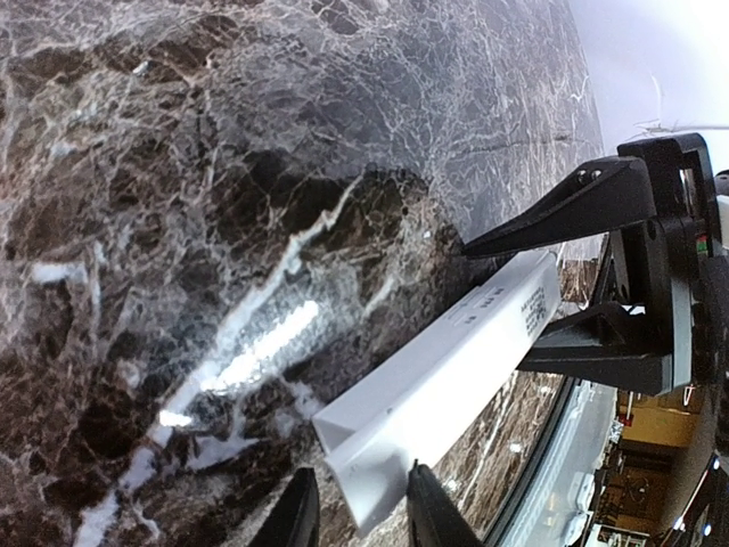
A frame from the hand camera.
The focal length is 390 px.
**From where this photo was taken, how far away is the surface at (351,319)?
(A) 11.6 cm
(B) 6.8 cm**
A

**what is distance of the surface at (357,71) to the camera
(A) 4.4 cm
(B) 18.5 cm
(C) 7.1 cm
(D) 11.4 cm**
D

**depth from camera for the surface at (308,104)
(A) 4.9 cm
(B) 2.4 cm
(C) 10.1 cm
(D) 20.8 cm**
C

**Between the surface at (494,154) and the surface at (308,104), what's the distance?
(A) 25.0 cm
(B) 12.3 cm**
B

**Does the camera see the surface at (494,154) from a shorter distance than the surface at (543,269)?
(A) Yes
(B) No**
B

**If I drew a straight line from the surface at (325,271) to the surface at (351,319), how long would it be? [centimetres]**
1.8 cm.

